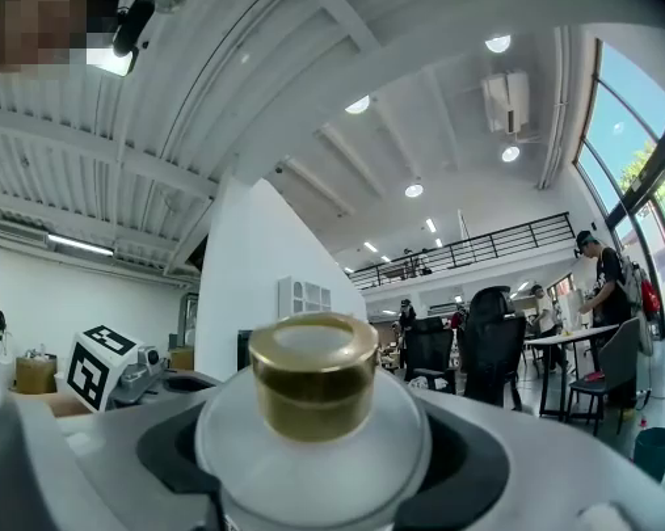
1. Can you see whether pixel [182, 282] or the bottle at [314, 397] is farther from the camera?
Pixel [182, 282].
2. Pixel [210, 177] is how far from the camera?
1.74 m.
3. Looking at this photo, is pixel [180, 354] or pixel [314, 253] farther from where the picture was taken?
Pixel [314, 253].
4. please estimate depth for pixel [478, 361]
0.76 m.
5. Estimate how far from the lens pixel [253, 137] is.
1.36 m.
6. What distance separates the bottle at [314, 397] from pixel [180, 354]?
2.43 m.
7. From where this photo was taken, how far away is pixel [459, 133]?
4.28 m.
